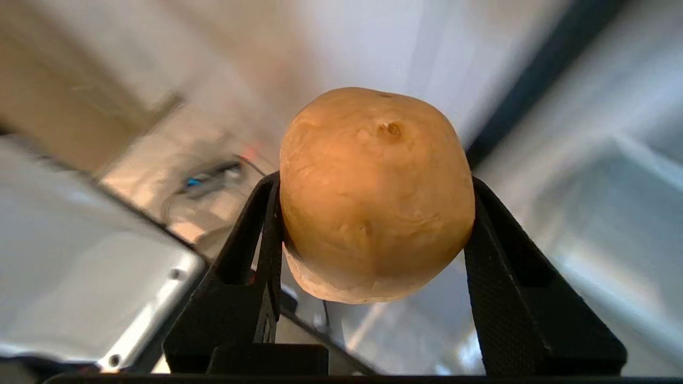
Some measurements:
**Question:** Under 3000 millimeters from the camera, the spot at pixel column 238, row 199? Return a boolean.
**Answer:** true

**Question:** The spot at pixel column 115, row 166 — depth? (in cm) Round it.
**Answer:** The spot at pixel column 115, row 166 sits 134 centimeters from the camera.

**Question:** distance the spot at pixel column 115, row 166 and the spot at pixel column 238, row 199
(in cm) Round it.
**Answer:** In the real scene, the spot at pixel column 115, row 166 and the spot at pixel column 238, row 199 are separated by 54 centimeters, point to point.

